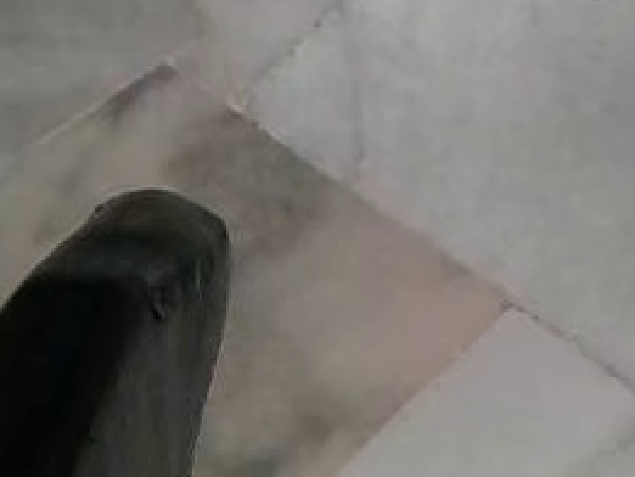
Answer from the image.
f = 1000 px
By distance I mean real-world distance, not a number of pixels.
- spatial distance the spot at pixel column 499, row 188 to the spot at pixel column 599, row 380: 5.6 in
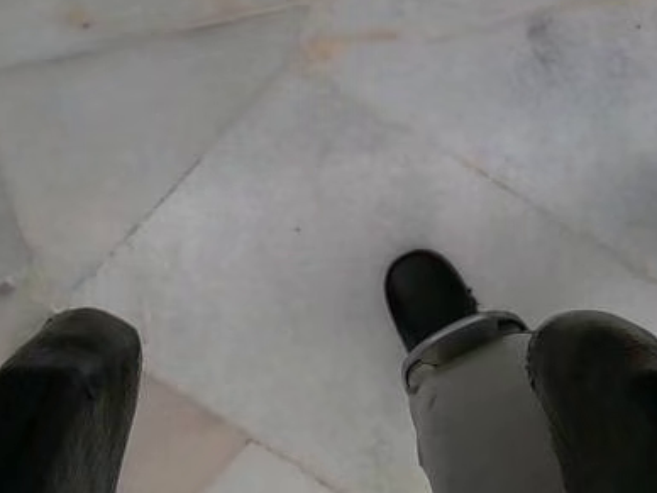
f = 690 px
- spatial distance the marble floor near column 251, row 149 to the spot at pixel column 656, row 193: 14.0 in
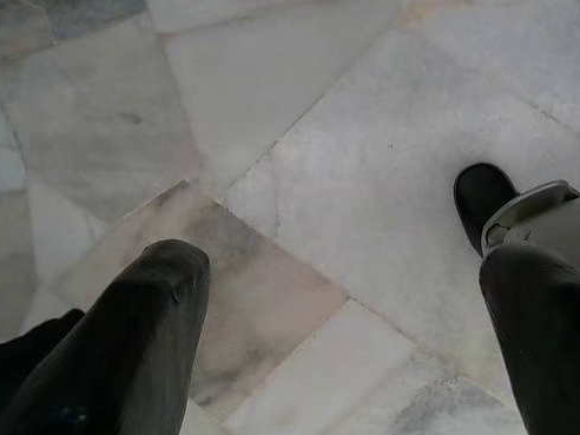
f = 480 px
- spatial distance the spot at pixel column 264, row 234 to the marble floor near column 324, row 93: 8.1 in
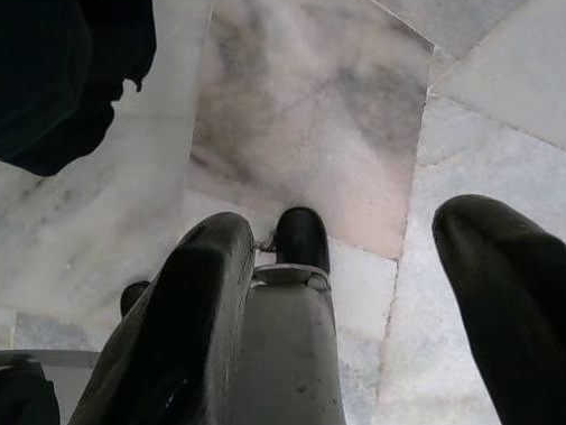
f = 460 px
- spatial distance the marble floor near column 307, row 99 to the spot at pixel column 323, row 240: 7.7 in
